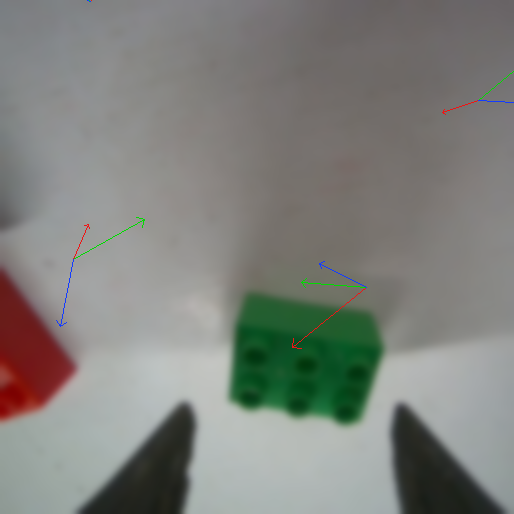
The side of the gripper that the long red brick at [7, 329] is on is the left.
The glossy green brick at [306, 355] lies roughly 23 millimeters from the fingertips.
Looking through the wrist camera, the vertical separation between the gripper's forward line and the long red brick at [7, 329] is 19 millimeters up.
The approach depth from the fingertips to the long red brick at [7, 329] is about 19 millimeters.
